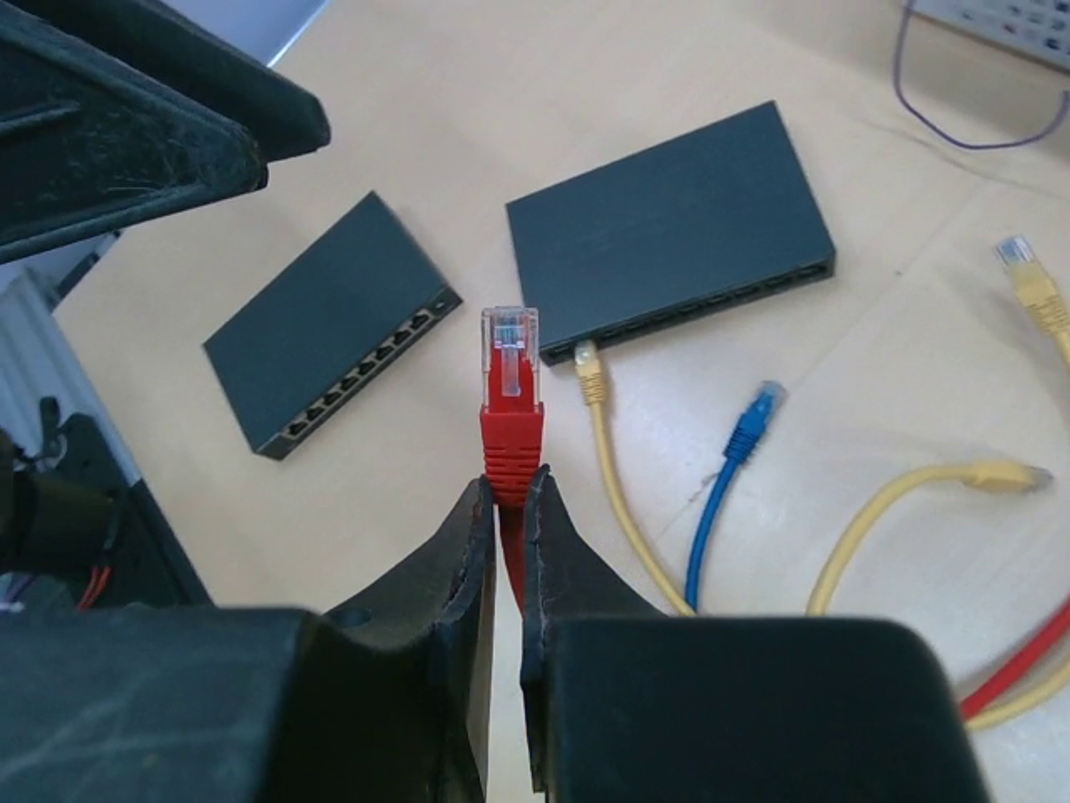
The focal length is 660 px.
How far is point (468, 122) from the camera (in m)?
0.46
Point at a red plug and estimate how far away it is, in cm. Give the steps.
Location: (510, 417)
Endpoints: (485, 459), (540, 459)
Size in pixels = 540 − 485 = 55 px
True size ≈ 1.2 cm
Depth = focal length × true size ÷ size in pixels = 660 × 1.2 ÷ 55 = 14.4 cm
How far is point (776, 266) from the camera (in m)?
0.32
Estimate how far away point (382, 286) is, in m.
0.40
